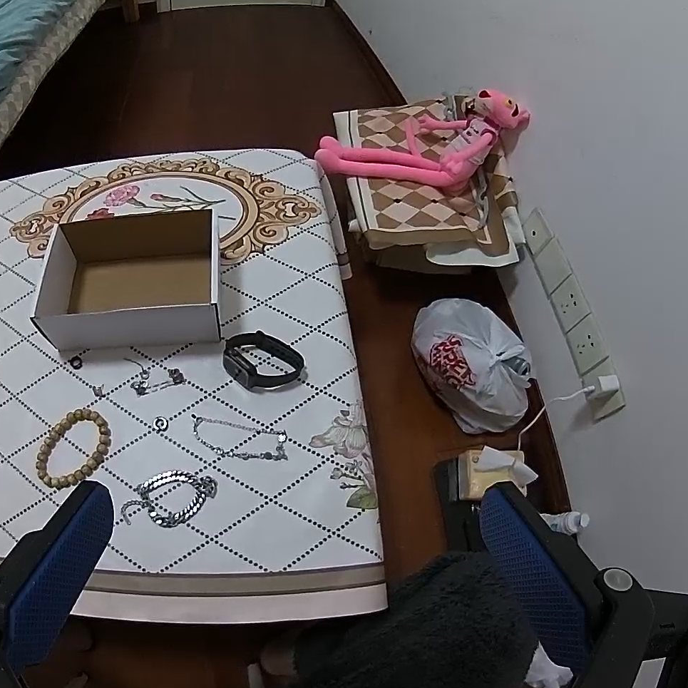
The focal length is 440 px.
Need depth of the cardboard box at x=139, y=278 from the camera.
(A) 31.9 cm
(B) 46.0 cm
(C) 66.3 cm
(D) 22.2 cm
B
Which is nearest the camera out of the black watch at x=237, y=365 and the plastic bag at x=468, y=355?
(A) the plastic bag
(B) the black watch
B
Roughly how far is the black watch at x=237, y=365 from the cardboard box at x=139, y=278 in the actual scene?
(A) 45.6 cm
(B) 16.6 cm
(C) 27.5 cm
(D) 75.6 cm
B
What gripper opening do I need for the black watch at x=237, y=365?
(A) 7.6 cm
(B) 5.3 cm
A
